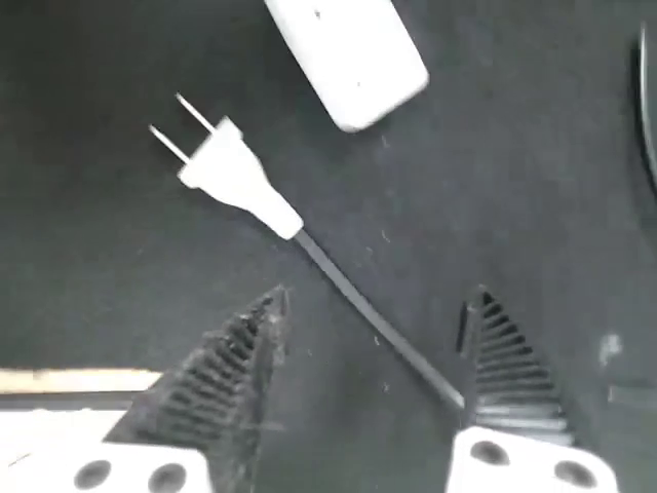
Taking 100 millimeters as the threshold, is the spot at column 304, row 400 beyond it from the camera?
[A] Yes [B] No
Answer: [A] Yes
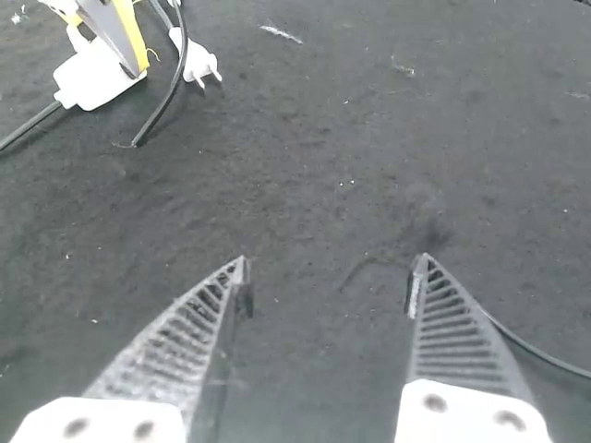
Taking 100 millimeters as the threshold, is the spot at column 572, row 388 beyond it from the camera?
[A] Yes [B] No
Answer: [A] Yes
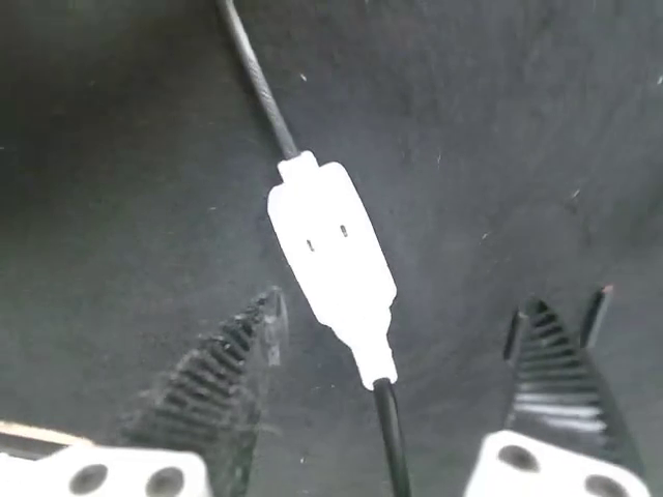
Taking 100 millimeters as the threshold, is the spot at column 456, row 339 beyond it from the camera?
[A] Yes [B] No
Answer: [A] Yes
